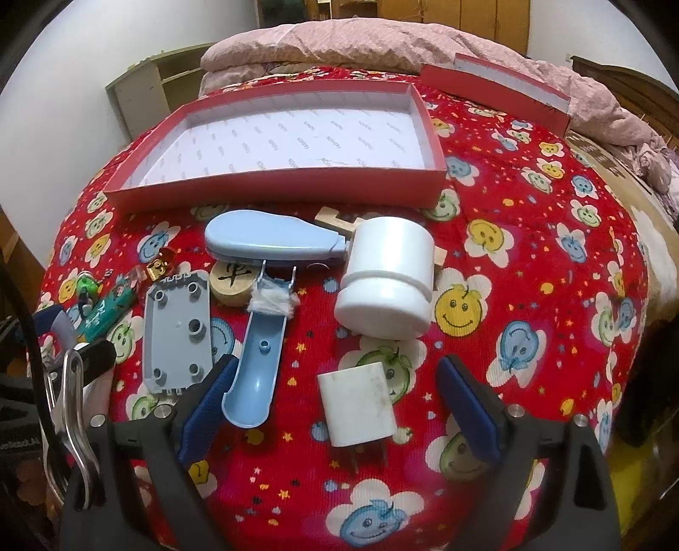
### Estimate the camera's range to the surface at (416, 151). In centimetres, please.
About 19.3 centimetres

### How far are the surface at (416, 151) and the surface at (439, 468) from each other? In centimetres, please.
About 22.1 centimetres

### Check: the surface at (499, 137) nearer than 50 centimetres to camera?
Yep

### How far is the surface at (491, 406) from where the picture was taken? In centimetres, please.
About 6.8 centimetres

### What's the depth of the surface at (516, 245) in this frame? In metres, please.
About 0.141 metres

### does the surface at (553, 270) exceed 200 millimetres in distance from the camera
Nope

